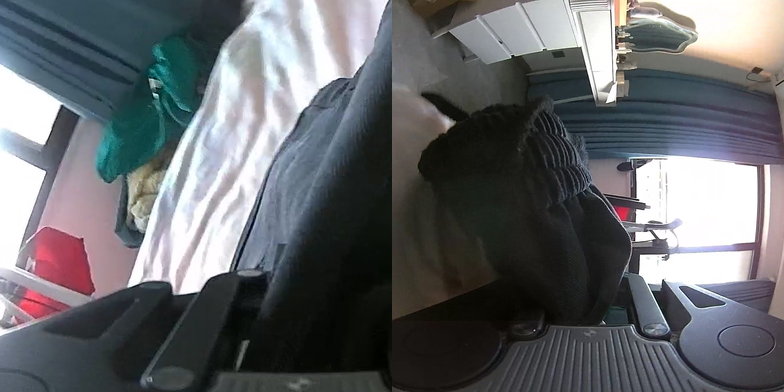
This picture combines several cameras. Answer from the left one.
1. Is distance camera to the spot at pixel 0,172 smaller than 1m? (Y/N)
N
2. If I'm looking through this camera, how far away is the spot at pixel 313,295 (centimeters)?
The camera is 8.0cm from the spot at pixel 313,295.
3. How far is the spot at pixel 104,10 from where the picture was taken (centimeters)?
Roughly 154.7cm.
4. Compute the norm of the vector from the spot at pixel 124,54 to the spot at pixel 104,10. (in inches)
roughly 7.4in
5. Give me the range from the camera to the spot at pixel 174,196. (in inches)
It's 23.6in away.
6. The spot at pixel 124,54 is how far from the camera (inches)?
Its depth is about 62.9in.
